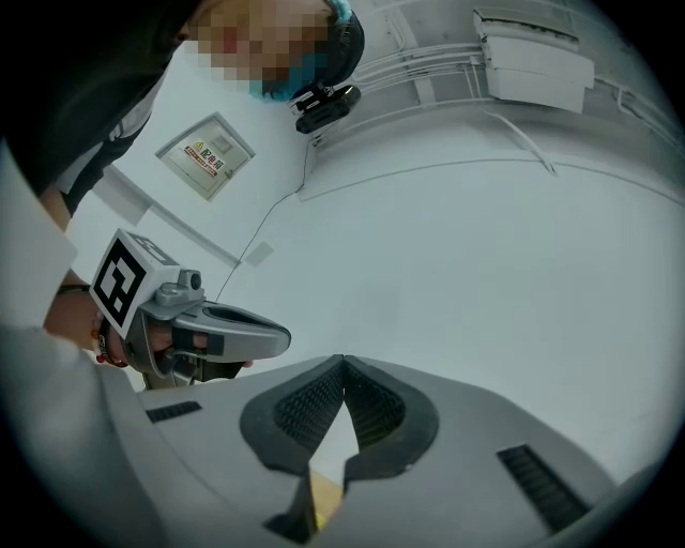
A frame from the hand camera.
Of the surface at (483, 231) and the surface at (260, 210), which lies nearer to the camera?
The surface at (483, 231) is closest.
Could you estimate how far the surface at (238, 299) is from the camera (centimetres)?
Maybe 98.0 centimetres.
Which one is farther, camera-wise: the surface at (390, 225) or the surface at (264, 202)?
The surface at (264, 202) is the more distant one.
